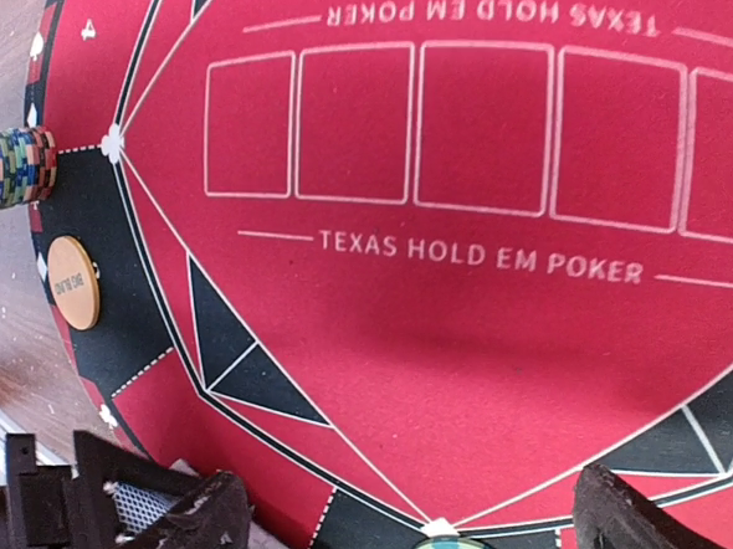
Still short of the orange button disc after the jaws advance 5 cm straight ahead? yes
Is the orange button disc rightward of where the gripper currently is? no
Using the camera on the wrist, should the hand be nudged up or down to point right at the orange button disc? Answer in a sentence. Head up to aim at the orange button disc.
